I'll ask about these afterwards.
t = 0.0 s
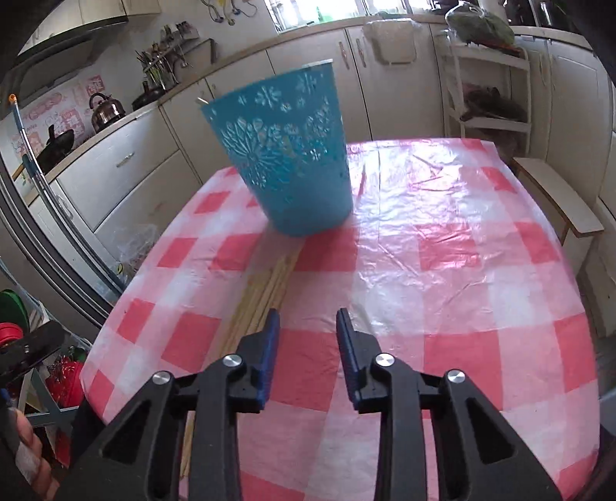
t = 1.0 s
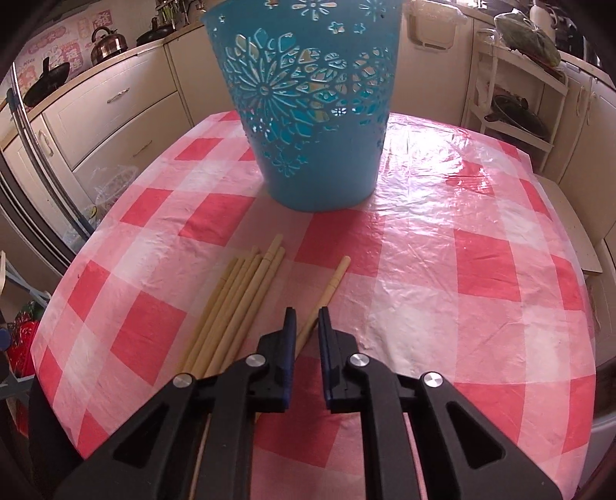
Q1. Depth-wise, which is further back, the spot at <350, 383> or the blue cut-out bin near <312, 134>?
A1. The blue cut-out bin near <312, 134>.

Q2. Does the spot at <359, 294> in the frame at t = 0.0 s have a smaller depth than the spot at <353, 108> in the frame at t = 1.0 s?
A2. No.

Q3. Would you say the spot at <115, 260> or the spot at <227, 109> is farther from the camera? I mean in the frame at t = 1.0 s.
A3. The spot at <227, 109>.

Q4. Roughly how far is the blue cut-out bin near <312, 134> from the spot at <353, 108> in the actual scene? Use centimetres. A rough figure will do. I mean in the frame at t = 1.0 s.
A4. 3 cm.

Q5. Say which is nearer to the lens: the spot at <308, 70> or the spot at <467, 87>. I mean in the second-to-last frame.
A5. The spot at <308, 70>.

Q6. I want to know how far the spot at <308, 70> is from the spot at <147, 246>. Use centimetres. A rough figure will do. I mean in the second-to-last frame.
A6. 91 cm.

